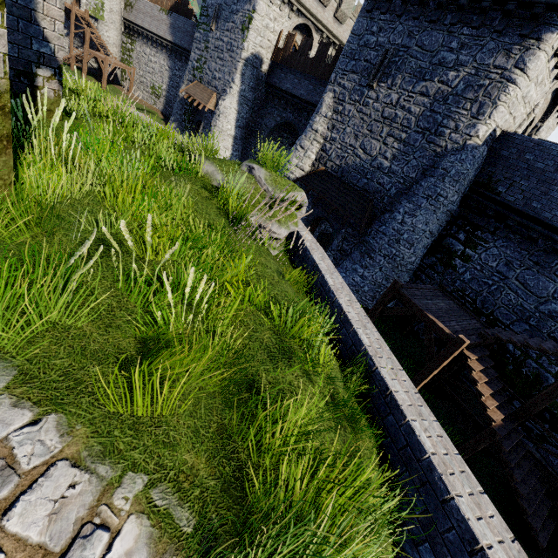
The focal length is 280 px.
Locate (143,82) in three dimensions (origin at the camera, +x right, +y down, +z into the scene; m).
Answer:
(-17.74, -25.72, 36.50)

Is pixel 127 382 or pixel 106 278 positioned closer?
pixel 127 382

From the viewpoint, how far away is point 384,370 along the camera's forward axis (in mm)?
3842

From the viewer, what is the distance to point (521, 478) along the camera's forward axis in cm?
845

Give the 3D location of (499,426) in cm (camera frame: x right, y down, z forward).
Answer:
(689, 463, 873)

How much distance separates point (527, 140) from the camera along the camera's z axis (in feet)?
39.0

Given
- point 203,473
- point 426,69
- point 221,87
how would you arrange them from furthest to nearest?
point 221,87
point 426,69
point 203,473

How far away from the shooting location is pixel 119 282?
298 centimetres

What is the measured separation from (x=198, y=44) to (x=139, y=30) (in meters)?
13.8

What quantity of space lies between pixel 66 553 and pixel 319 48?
87.6 feet

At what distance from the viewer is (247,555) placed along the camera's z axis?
168 centimetres

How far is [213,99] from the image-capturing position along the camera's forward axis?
2542 cm

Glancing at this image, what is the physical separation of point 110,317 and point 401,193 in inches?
589

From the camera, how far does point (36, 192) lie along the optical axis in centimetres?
330

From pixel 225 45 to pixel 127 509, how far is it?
3156cm

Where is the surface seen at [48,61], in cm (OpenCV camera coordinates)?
(-425, -401, 514)

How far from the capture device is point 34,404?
1834 mm

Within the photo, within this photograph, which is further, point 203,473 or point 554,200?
point 554,200

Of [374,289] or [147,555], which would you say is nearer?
[147,555]

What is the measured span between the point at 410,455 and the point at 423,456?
0.17 meters

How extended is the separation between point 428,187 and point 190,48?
32120 millimetres

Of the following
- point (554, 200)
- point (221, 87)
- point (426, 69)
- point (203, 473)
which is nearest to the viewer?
point (203, 473)

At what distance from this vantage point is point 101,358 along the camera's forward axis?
2.27 metres
